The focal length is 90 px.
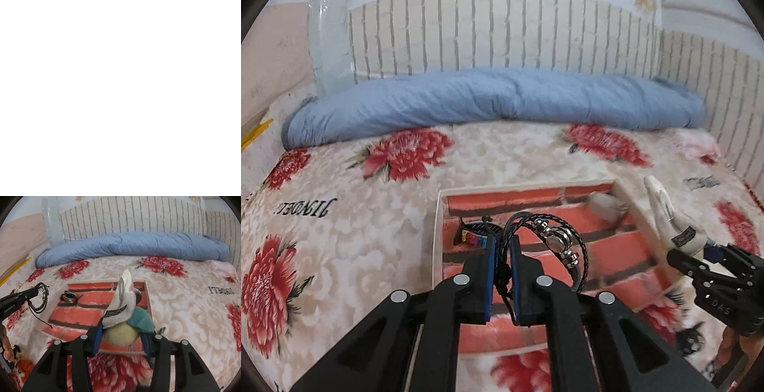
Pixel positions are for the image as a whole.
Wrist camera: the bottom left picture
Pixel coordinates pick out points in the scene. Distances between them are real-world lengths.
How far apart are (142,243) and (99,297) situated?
1.543 feet

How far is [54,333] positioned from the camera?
20.7 centimetres

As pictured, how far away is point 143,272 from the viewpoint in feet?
1.314

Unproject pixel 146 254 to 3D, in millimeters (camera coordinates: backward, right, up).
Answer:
(-564, 168, 267)

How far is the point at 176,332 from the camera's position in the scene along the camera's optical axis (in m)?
0.187

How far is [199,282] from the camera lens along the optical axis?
31.7cm

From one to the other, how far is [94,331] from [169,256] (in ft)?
2.115

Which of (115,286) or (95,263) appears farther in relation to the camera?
(95,263)

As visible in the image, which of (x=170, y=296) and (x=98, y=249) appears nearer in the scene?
(x=170, y=296)

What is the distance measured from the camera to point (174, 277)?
1.148 ft

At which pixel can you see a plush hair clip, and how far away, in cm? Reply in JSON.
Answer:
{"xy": [122, 315], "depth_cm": 10.1}

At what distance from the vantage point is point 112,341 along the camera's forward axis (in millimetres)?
93

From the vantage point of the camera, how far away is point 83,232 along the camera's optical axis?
85.7 centimetres

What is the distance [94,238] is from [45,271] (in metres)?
0.570

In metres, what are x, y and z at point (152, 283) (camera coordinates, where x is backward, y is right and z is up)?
(-0.338, 0.122, 0.042)

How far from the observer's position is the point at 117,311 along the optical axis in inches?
4.26

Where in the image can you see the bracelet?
(40,301)

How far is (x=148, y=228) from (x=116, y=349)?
1.058 metres

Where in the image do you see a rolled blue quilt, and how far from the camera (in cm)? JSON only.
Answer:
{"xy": [135, 245], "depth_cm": 54.3}

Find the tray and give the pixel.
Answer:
[146, 295]

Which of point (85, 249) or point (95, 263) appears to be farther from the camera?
point (85, 249)
